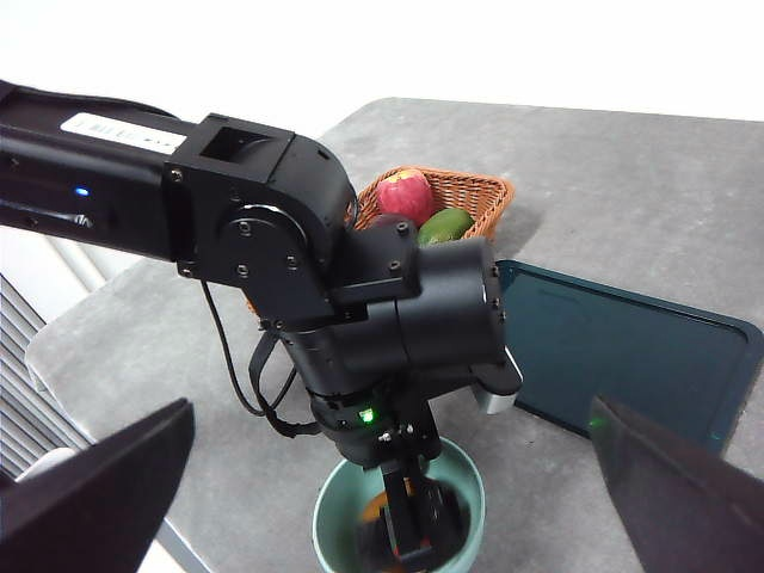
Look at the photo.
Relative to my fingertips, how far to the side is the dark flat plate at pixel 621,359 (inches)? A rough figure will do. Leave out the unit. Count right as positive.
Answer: 8
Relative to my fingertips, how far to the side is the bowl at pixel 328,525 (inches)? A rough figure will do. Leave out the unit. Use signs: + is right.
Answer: -2
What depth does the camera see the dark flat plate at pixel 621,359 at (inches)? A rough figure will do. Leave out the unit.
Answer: 19
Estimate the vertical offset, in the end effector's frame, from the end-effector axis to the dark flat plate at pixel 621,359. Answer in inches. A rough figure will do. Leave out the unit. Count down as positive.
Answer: 6
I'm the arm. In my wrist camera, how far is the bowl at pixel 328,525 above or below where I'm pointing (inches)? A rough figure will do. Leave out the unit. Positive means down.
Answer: 9
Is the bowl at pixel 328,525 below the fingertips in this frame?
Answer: yes
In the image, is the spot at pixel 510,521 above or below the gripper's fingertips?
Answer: below
